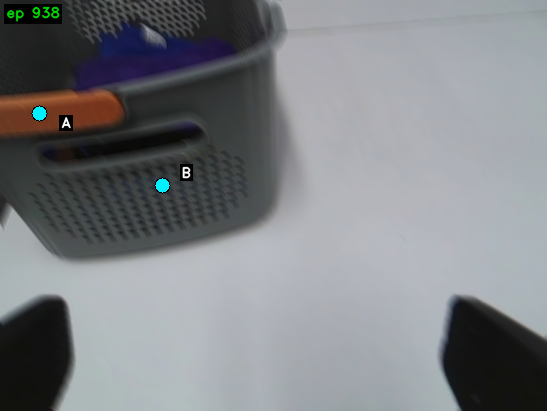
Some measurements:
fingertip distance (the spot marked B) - 270 mm
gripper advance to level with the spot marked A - 194 mm
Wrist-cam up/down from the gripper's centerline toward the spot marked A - Up
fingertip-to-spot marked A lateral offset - Left 134 mm
